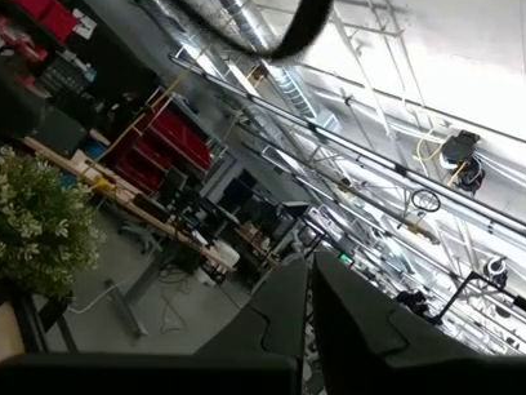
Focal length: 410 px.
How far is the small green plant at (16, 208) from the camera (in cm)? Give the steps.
True size ≈ 17.2 cm
Edge pixels: (1, 152), (39, 294)
Size in pixels = √((39 - 1)² + (294 - 152)²) = 147 px
Depth = focal length · true size / size in pixels = 410 · 17.2 / 147 = 48.0 cm
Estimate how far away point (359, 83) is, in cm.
434.7
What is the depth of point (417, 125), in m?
4.218
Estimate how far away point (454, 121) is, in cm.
377.3
